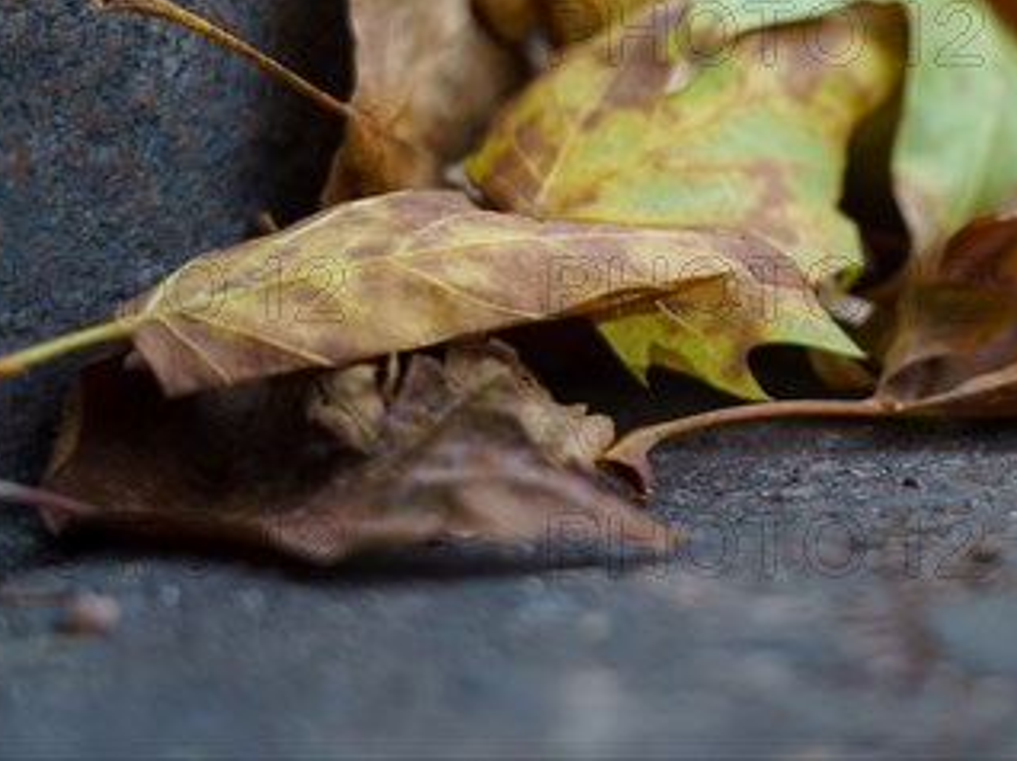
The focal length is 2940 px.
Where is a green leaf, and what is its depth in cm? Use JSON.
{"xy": [695, 135], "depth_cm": 63.9}
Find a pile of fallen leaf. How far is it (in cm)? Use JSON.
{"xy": [794, 171], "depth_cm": 64.4}
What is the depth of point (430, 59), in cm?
66.2
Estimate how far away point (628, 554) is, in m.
0.526
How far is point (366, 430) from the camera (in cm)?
54.4
